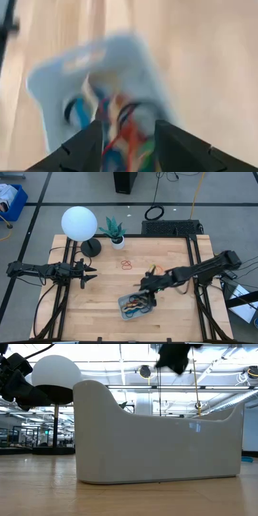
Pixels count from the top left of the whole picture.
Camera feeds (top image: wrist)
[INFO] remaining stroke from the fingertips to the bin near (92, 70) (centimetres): 18
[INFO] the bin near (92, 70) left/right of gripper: left
